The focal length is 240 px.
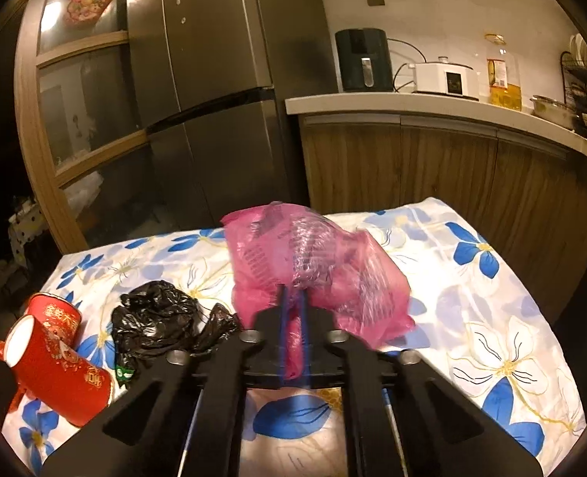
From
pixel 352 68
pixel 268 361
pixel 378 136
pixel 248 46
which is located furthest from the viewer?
pixel 352 68

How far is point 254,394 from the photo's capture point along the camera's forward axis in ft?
0.394

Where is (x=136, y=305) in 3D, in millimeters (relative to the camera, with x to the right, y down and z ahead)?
(-118, 52, 143)

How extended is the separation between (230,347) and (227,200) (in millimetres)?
801

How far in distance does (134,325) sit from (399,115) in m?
0.684

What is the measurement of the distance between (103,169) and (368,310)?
3.928 ft

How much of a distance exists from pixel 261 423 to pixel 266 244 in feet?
0.352

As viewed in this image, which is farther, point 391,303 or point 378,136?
point 378,136

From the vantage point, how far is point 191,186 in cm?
88.3

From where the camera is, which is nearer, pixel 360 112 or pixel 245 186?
pixel 360 112

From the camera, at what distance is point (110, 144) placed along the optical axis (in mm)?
760

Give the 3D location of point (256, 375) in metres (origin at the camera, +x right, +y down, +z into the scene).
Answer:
(-0.012, 0.044, 0.065)

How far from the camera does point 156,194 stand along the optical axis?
1092mm

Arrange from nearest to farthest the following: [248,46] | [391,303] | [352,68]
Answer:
1. [391,303]
2. [248,46]
3. [352,68]

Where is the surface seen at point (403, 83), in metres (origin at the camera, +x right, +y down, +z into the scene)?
(0.475, -0.663, 0.766)

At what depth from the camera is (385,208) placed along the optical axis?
0.700m

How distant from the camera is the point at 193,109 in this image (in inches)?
26.03

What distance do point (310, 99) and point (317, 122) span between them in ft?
0.257

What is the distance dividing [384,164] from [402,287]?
1.936 feet

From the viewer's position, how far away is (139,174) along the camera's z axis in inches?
38.37

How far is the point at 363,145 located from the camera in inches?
24.54

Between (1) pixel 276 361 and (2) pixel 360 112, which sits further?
(2) pixel 360 112

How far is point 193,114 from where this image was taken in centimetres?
67.2
